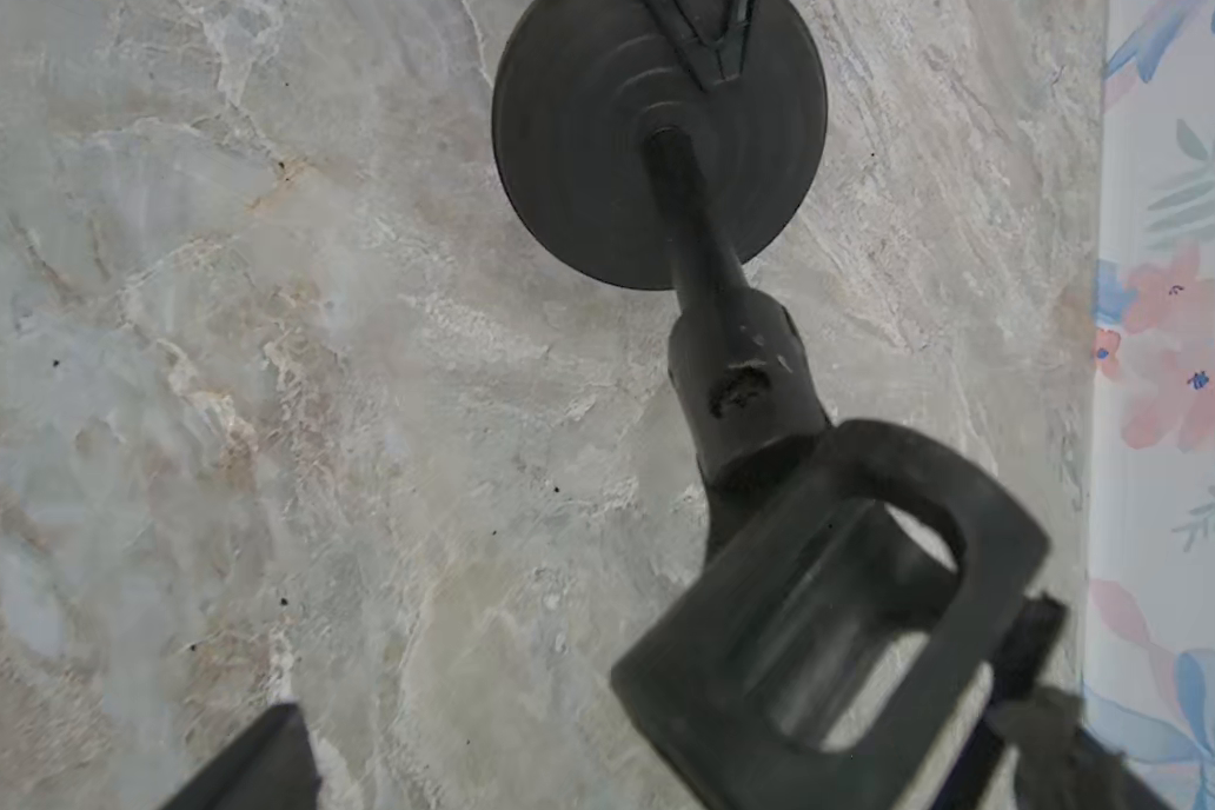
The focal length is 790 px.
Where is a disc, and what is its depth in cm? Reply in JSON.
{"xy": [595, 84], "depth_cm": 24.5}
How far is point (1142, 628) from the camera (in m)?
0.558
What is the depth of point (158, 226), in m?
0.260
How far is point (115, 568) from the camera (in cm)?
24.5
